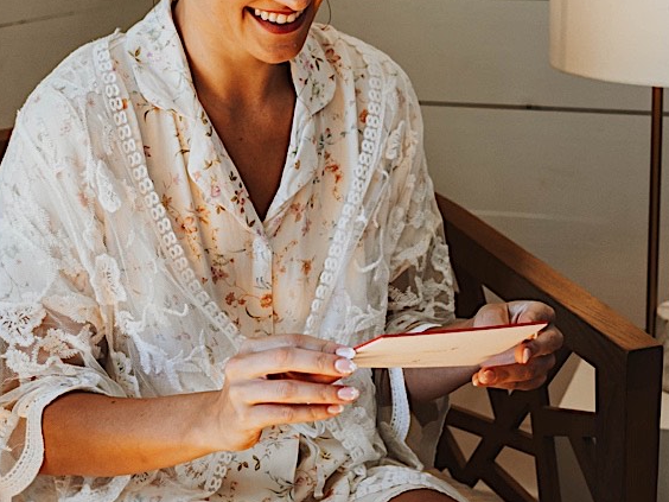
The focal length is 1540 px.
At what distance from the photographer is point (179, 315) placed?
57.7 inches

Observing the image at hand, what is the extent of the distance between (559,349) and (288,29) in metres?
0.44

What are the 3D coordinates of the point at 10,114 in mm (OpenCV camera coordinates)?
(-437, -184, 2061)

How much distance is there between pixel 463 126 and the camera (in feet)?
7.93

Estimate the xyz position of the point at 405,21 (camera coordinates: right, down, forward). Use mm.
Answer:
(110, -359, 2396)

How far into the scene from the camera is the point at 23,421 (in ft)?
4.44

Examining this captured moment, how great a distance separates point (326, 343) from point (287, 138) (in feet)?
1.24

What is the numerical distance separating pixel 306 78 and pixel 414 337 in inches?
19.6

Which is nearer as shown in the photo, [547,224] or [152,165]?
[152,165]

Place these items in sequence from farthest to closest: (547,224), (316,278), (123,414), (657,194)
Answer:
(547,224), (657,194), (316,278), (123,414)

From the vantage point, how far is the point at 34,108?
1454mm

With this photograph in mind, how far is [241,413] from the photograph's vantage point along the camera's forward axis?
1247 millimetres

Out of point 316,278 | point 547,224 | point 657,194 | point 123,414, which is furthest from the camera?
point 547,224

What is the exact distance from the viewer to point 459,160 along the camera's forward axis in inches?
96.0

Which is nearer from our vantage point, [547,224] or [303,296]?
[303,296]

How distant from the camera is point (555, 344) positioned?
1.54 meters

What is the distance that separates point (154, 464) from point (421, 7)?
1.23 meters

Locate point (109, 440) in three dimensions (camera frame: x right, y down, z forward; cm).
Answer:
(-19, 16, 132)

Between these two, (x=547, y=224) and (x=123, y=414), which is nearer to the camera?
(x=123, y=414)

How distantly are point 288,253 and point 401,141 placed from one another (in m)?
0.20

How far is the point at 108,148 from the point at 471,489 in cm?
62

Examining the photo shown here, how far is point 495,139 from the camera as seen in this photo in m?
2.41

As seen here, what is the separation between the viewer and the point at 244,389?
124cm
